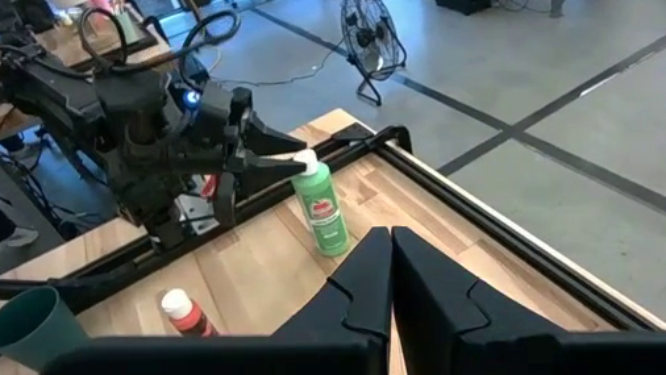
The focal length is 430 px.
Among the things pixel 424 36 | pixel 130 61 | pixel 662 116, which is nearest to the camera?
pixel 130 61

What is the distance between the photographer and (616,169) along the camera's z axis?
1756 millimetres

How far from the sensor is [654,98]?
2.05 meters

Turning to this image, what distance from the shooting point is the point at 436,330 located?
0.07 metres

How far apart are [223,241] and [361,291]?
2.123 feet

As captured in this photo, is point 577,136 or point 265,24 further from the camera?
point 265,24

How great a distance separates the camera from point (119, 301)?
0.64 metres

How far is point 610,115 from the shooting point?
2034 mm

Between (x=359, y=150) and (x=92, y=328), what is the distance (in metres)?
0.49

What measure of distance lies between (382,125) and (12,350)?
212.4cm

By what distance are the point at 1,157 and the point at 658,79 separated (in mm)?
2954

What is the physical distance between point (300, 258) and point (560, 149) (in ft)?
5.70

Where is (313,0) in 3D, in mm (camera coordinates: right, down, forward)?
(-200, -2010, 4561)

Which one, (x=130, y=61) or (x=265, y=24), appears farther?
(x=265, y=24)

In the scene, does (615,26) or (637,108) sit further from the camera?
(615,26)

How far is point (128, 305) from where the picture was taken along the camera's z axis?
0.63m

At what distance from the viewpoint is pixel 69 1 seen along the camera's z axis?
1.58 meters

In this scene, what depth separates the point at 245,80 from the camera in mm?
3333

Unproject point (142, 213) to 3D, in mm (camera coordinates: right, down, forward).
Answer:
(-267, 37, 619)

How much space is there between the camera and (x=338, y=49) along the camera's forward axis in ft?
11.20

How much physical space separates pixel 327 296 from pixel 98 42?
1.86 metres

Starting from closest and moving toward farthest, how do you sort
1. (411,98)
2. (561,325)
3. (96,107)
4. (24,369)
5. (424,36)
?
(561,325), (96,107), (24,369), (411,98), (424,36)

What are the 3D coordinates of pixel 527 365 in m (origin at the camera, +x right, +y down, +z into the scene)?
(0.020, 0.018, 0.042)
